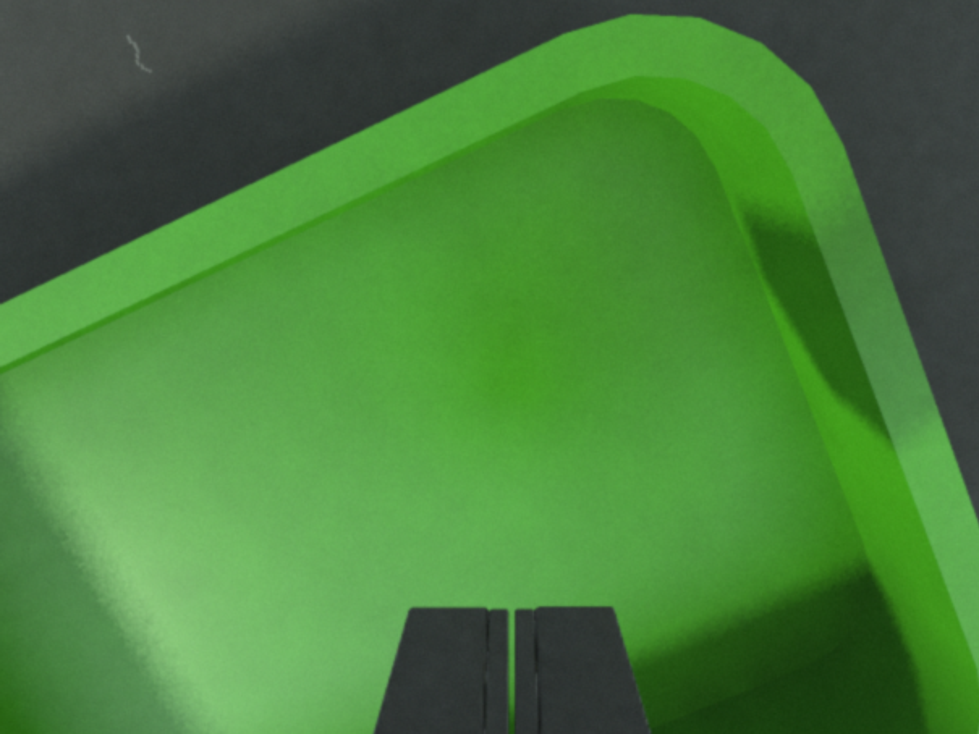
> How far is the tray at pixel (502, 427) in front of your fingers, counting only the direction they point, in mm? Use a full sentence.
To be level with the tray at pixel (502, 427), the gripper must still advance 49 mm.
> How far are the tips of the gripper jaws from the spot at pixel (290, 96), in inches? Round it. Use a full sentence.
The distance from the fingertips to the spot at pixel (290, 96) is 4 in.
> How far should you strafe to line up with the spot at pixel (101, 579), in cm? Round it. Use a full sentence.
I need to move sideways to line up with the spot at pixel (101, 579), and the move is 7 cm left.
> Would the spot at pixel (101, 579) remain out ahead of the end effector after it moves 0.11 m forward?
no
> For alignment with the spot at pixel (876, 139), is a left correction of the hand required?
no
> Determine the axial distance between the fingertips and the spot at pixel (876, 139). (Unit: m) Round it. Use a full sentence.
Along the gripper's pointing direction, the spot at pixel (876, 139) lies ahead of the fingertips by 0.06 m.
